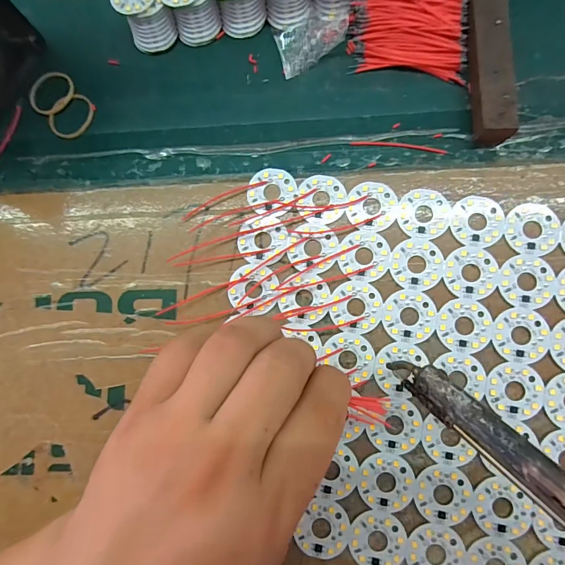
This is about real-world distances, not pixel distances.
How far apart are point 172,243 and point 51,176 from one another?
9.8 cm

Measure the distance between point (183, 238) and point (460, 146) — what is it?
0.594ft

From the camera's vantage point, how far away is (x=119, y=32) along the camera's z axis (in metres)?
0.259

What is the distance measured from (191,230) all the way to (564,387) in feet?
0.756

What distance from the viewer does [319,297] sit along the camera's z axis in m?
0.220

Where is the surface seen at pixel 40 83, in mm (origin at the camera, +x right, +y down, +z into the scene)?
(-166, -137, 256)

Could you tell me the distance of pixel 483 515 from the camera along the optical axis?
0.198 m

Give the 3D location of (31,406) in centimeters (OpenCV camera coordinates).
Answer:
(-15.3, 7.6, 22.8)

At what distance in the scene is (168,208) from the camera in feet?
0.769

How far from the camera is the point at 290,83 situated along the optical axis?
244mm

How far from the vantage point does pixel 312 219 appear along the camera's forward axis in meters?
0.226

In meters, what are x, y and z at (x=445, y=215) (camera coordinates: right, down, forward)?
(0.096, -0.040, 0.219)

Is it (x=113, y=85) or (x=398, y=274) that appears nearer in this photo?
(x=398, y=274)

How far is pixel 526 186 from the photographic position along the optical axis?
0.721ft

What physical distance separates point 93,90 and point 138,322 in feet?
0.533

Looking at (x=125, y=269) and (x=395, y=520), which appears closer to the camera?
(x=395, y=520)

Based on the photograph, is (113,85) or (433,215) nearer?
(433,215)

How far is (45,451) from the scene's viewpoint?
8.76 inches

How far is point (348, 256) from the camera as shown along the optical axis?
0.726ft

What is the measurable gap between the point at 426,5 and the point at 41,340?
31.5 centimetres
